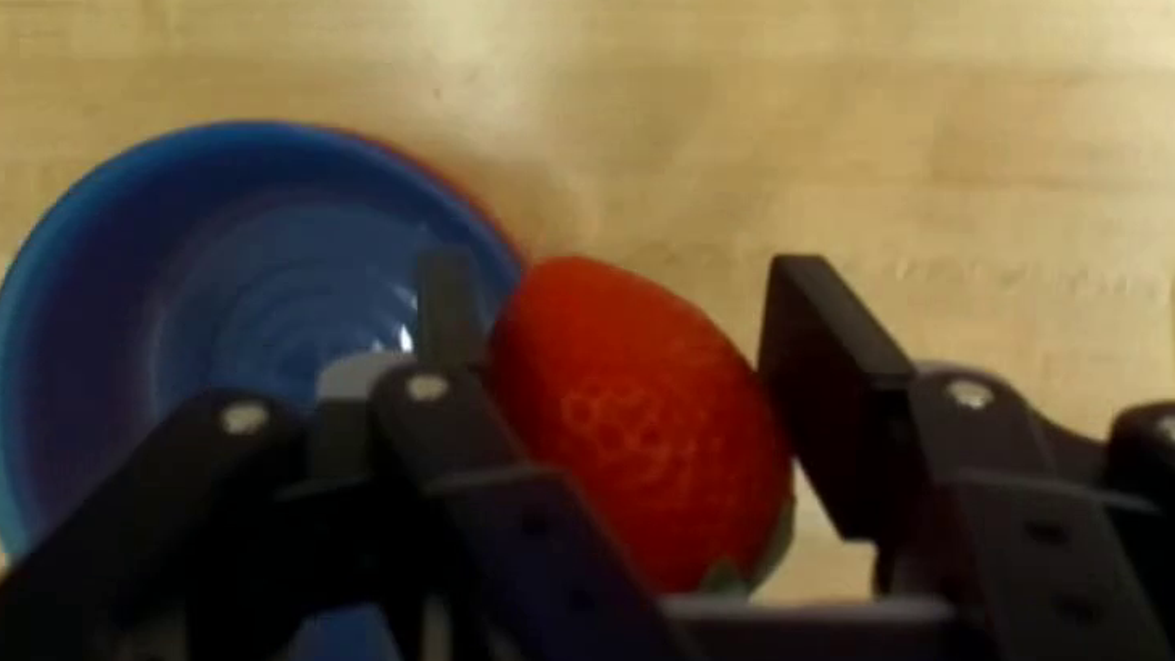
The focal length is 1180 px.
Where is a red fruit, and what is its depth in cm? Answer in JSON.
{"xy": [651, 423], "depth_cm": 14.4}
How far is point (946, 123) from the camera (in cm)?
25.1
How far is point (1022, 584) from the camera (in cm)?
8.9
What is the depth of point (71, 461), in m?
0.251
